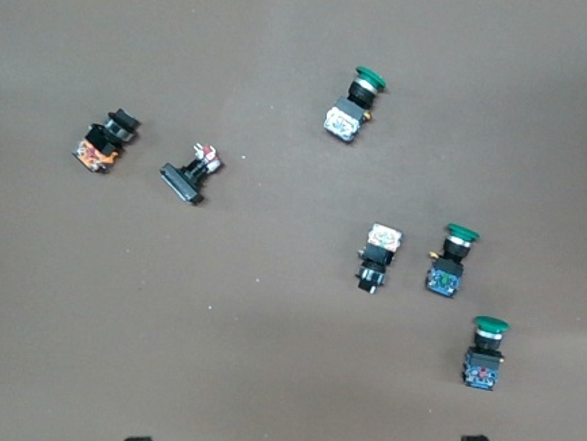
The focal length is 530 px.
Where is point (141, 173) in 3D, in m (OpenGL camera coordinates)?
(-0.180, 0.055, -0.652)

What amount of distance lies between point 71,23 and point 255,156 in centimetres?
27.3

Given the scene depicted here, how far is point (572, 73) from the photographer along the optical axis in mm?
569

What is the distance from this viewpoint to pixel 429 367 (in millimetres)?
594

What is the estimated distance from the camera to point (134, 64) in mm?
654

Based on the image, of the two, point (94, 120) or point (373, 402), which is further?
point (94, 120)

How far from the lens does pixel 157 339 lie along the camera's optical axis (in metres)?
0.649

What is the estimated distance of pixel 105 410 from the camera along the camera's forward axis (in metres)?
0.661

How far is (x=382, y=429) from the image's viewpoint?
60.3cm

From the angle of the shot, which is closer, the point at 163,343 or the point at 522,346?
the point at 522,346

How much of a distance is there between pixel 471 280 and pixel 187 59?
419 millimetres

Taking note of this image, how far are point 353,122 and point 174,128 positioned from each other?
214mm

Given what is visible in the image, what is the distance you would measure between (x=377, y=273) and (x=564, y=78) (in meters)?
0.301

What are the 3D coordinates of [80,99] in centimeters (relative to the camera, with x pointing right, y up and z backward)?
(-25.3, 14.3, -66.5)

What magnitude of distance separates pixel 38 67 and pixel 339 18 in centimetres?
36.6

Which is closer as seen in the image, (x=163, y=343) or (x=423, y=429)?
(x=423, y=429)

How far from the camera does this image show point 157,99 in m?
0.649

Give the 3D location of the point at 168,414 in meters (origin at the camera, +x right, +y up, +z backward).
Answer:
(-0.154, -0.240, -0.647)

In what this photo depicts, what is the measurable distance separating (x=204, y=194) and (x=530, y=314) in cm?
40.7

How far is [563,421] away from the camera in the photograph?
1.859 ft

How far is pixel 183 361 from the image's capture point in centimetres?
64.4
